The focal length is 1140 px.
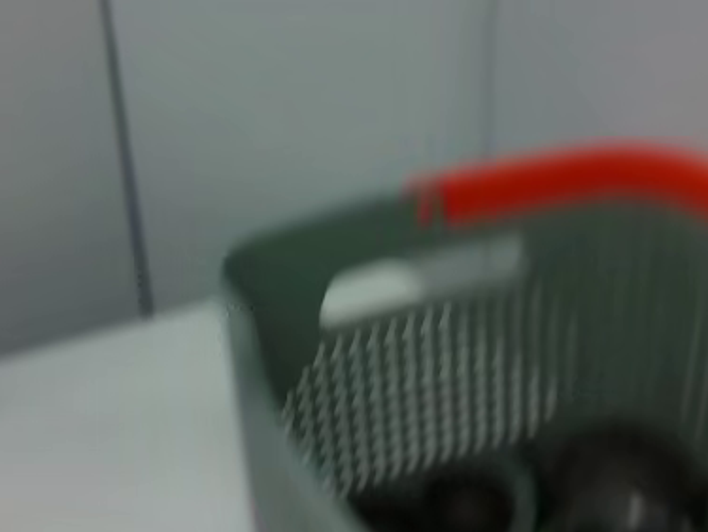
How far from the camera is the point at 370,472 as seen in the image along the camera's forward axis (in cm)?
60.0

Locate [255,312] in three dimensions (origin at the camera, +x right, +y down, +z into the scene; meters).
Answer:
(-0.045, 0.021, 0.525)

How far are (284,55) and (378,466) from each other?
1.234ft

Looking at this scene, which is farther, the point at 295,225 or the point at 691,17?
the point at 691,17

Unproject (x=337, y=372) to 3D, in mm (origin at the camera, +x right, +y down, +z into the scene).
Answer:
(-8, 53, 570)

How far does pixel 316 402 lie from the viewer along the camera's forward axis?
56.8cm

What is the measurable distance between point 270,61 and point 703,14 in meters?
0.337

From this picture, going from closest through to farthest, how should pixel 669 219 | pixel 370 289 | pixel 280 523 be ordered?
1. pixel 280 523
2. pixel 669 219
3. pixel 370 289

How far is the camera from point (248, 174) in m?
0.900

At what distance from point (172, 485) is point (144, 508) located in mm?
23

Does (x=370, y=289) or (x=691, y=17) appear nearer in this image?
(x=691, y=17)

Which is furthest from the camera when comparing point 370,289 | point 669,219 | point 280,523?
point 370,289

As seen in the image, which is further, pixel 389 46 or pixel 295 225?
pixel 389 46

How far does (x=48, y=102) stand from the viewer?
0.806 metres

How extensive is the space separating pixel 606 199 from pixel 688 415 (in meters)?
0.122

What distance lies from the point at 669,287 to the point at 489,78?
35.8 centimetres

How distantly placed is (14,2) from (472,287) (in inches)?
15.18

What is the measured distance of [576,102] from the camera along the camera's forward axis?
0.796 metres

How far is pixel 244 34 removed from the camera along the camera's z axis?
2.759 ft

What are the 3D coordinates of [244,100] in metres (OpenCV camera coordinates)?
(-0.084, -0.127, 0.868)

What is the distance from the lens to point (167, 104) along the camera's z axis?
846 millimetres

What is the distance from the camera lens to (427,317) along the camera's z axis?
1.927 ft

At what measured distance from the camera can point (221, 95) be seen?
0.860 m
